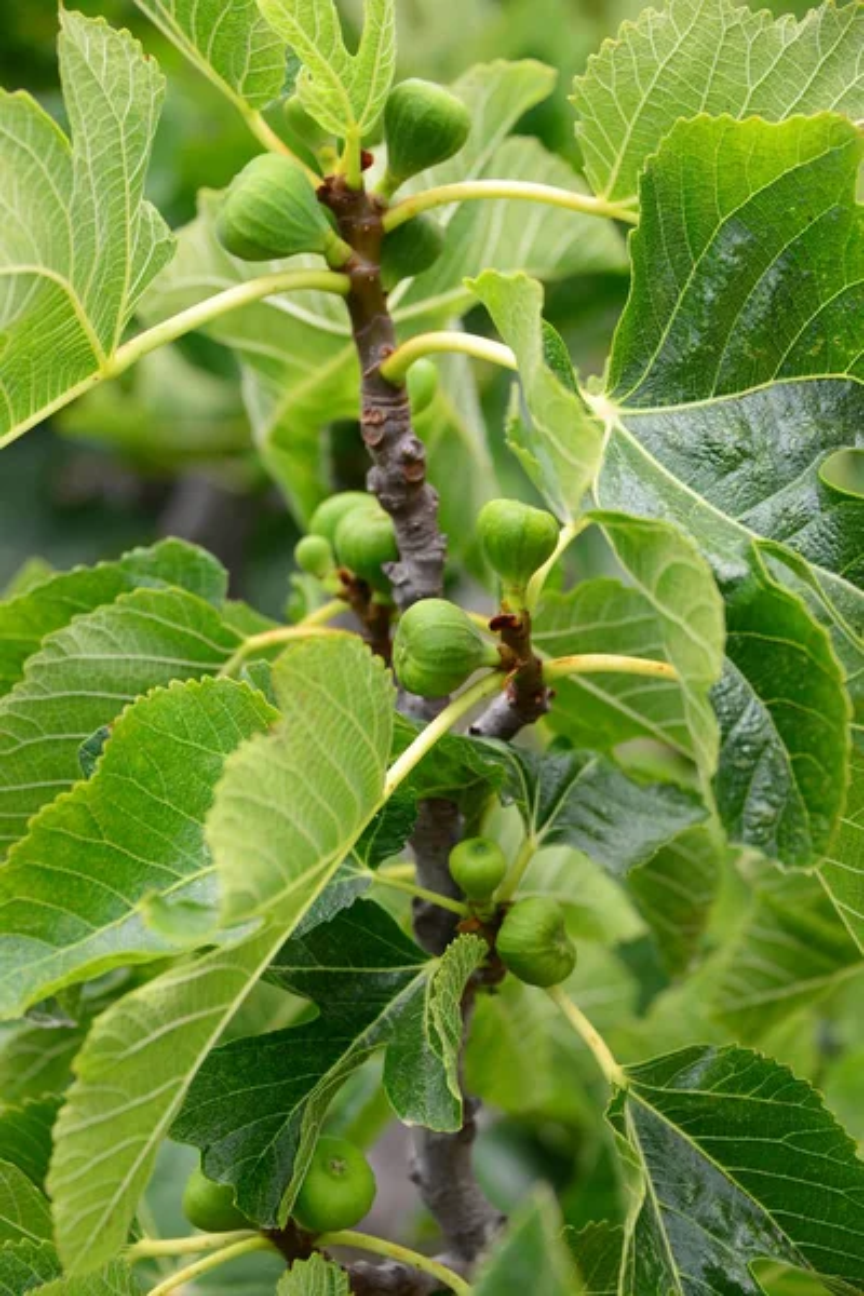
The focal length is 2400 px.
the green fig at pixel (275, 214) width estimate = 3.0 cm.
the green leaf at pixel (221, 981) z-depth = 58.5 cm.
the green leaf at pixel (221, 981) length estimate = 16.1 cm.
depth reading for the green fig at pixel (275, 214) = 68.0 cm.
